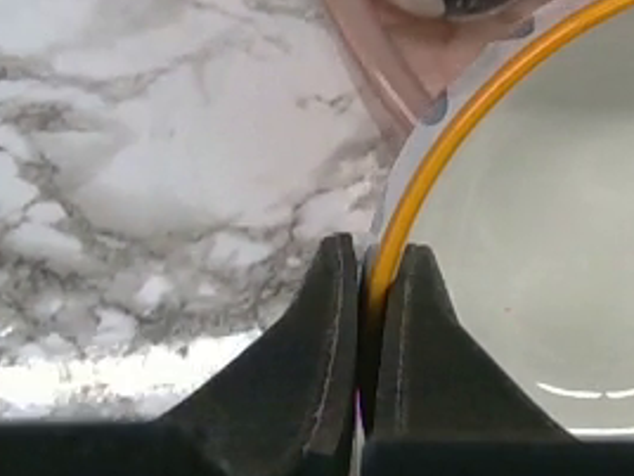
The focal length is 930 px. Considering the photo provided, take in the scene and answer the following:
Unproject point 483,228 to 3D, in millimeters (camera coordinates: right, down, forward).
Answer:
(30, -2, 163)

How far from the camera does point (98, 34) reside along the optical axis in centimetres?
45.7

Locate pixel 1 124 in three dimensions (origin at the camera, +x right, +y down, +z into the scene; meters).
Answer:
(-0.146, -0.054, 0.448)

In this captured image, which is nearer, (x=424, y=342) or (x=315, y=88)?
(x=424, y=342)

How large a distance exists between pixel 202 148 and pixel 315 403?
371mm

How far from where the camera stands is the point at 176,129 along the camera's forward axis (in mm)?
450

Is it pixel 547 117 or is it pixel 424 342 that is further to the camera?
pixel 547 117

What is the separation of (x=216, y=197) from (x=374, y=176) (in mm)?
76

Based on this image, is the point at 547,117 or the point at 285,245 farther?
the point at 285,245

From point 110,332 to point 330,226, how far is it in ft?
0.36

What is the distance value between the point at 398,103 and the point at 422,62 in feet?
0.58

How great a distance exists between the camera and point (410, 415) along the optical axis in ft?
0.27

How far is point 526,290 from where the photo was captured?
0.17 meters

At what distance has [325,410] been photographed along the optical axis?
8.4cm

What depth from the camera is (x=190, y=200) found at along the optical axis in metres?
0.44

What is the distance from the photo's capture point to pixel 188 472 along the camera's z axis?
1.68 inches

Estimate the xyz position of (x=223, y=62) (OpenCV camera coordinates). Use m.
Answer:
(-0.045, -0.086, 0.456)

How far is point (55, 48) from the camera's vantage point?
1.492 ft

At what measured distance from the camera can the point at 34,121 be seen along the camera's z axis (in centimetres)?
44.9

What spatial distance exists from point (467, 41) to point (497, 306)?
31.5 centimetres

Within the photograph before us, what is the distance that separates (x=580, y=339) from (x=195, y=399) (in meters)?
0.10

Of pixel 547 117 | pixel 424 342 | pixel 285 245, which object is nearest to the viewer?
pixel 424 342

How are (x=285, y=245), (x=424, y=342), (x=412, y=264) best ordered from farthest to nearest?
(x=285, y=245) > (x=412, y=264) > (x=424, y=342)
